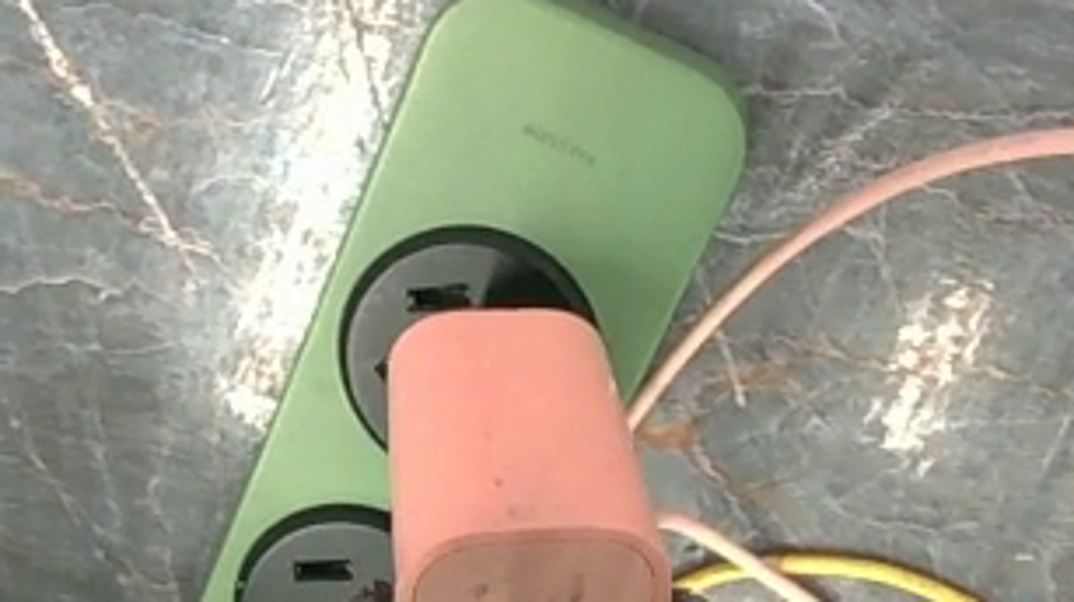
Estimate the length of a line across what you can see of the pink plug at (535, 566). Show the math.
Physical size ~ 2.7 cm
Endpoints: (397, 571), (669, 562)
Size in the image = sqrt((669 - 397)**2 + (571 - 562)**2) = 272 px
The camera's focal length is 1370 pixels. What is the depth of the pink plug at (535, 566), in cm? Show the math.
Depth = focal length * physical size / size in the image = 1370 * 2.7 / 272 = 13.6 cm
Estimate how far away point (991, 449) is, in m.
0.215
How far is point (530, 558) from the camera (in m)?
0.133
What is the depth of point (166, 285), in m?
0.223
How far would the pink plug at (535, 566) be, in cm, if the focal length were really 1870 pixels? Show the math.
Depth = focal length * physical size / size in the image = 1870 * 2.7 / 272 = 18.6 cm
